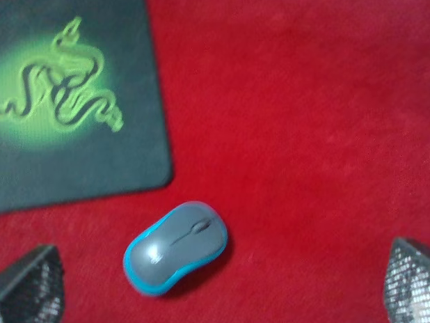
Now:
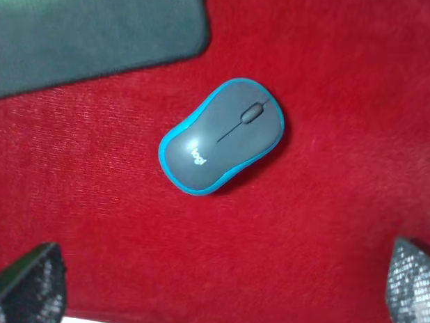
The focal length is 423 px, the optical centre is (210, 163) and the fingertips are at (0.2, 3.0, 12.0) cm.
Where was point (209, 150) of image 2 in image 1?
[164, 251]
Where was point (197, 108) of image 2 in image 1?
[157, 221]
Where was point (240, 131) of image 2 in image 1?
[190, 238]
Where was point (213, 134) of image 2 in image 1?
[168, 240]
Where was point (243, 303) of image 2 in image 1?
out of view
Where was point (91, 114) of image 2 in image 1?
[74, 228]
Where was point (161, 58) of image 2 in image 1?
[135, 188]
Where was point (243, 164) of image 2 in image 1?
[193, 265]
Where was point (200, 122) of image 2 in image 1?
[158, 231]
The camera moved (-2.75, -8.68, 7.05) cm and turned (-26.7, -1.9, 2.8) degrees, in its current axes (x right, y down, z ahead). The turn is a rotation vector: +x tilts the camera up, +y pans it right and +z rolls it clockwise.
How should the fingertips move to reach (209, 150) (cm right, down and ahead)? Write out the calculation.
In image 1: (164, 251)
Lens distortion: small
Without the rotation = (164, 251) rotated by (26.7, 1.9, -2.8) degrees = (177, 52)
Disparity in y = 52 - 150 = -98 px
Pixels from centre = 52 - 163 = -111 px
Depth = (focal length * move down - pixels from centre * move ahead) / disparity = (423 * (-8.68) - (-111) * 7.05) / (-98) = (-3671.64 - (-782.55)) / (-98) = -2889.09 / (-98) = 29.5 cm
Right of the camera = (x - centre x) * depth / focal length = (209 - 210) * 29.5 / 423 = -0.1 cm
Down from the camera = (y - centre y) * depth / focal length = (150 - 163) * 29.5 / 423 = -0.9 cm
From the fingertips = (right, down, depth) - fingertips = (-0.1, -0.9, 29.5) - (0.2, 3.0, 12.0) = (-0.3, -3.9, 17.5) cm
If I closed now, would that point be between the fingertips? no
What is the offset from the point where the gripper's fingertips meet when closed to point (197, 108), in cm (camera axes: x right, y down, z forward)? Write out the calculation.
In image 1: (157, 221)
Lens distortion: small
Without the rotation = (157, 221) rotated by (26.7, 1.9, -2.8) degrees = (167, 21)
Disparity in y = 21 - 108 = -87 px
Pixels from centre = 21 - 163 = -142 px
Depth = (focal length * move down - pixels from centre * move ahead) / disparity = (423 * (-8.68) - (-142) * 7.05) / (-87) = (-3671.64 - (-1001.1)) / (-87) = -2670.54 / (-87) = 30.7 cm
Right of the camera = (x - centre x) * depth / focal length = (197 - 210) * 30.7 / 423 = -0.9 cm
Down from the camera = (y - centre y) * depth / focal length = (108 - 163) * 30.7 / 423 = -4.0 cm
From the fingertips = (right, down, depth) - fingertips = (-0.9, -4.0, 30.7) - (0.2, 3.0, 12.0) = (-1.1, -7.0, 18.7) cm
If I closed now, would that point be between the fingertips? no
